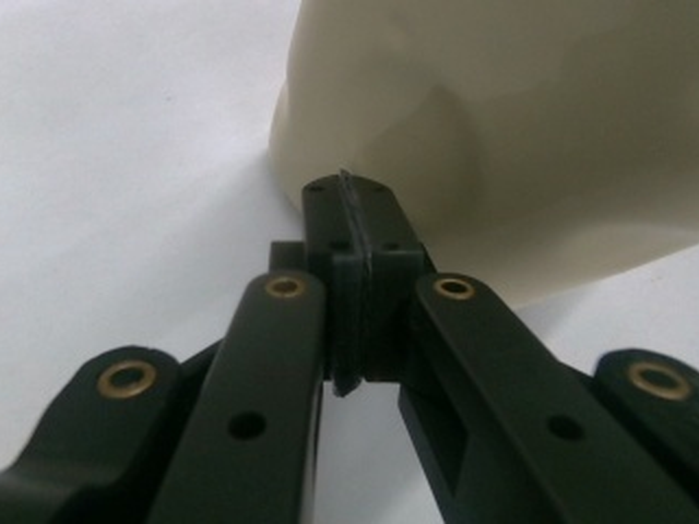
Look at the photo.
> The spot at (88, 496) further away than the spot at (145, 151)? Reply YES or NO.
NO.
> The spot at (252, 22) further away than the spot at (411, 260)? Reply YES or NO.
YES.
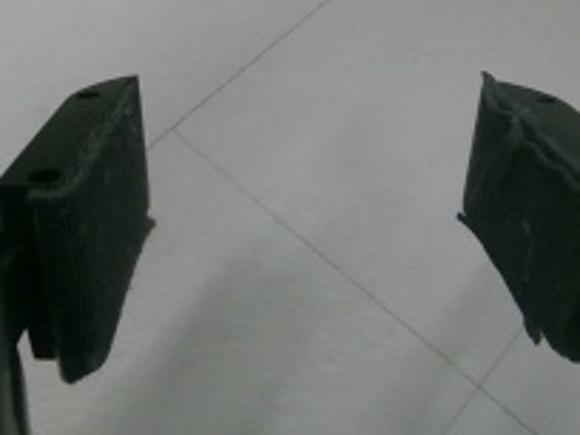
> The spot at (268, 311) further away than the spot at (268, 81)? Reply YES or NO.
NO.
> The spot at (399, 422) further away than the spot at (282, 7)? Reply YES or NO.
NO.
